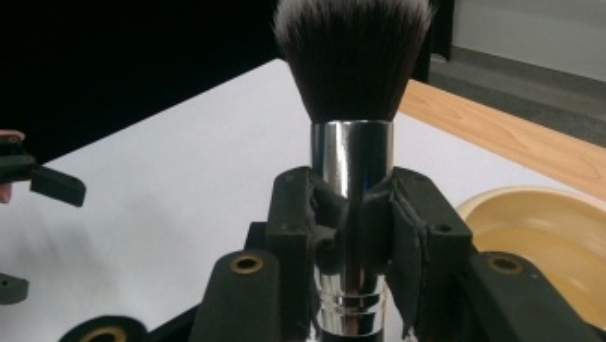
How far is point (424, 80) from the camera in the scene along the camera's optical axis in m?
1.405

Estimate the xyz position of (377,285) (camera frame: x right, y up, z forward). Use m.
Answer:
(0.017, -0.027, 0.092)

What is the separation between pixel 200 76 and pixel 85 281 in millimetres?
799

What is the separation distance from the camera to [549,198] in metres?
0.203

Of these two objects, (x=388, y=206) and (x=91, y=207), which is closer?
(x=388, y=206)

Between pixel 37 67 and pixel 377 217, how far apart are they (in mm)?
904

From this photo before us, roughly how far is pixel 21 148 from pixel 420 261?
0.336 meters

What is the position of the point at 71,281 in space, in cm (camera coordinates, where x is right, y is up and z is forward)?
(-19.6, -9.4, 33.8)

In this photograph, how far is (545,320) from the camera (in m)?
0.056

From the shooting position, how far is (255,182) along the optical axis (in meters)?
0.402

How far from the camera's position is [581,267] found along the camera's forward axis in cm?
20.8

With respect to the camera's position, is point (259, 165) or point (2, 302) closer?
point (2, 302)

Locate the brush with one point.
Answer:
(351, 102)

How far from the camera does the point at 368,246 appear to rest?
0.091 m

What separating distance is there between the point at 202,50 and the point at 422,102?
0.698 meters

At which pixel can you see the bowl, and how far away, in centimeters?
[568, 268], 21.4 centimeters

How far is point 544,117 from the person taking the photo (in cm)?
143.6

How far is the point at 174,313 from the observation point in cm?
29.9
